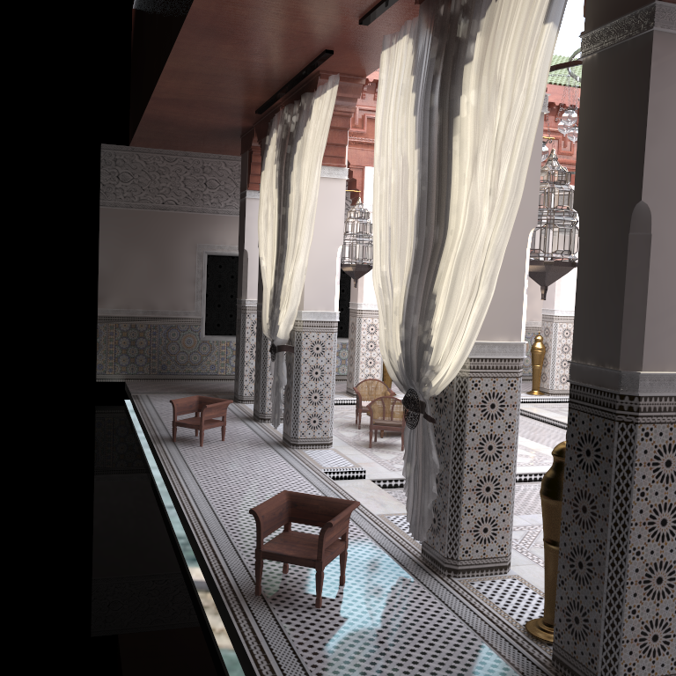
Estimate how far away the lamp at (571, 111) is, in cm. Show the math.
Edges: (579, 48), (566, 135)
Physical size ≈ 45.1 cm
Apparent size = sqrt((579 - 566)^2 + (135 - 48)^2) = 88 px
Focal length ≈ 780 px
Distance from the camera = focal length * physical size / apparent size = 780 * 45.1 / 88 = 399.8 cm
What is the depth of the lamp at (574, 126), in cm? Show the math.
Edges: (579, 77), (570, 140)
Physical size ≈ 36.4 cm
Apparent size = sqrt((579 - 570)^2 + (140 - 77)^2) = 64 px
Distance from the camera = focal length * physical size / apparent size = 780 * 36.4 / 64 = 443.6 cm
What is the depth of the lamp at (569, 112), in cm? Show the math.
Edges: (571, 68), (568, 139)
Physical size ≈ 38.4 cm
Apparent size = sqrt((571 - 568)^2 + (139 - 68)^2) = 71 px
Distance from the camera = focal length * physical size / apparent size = 780 * 38.4 / 71 = 421.9 cm
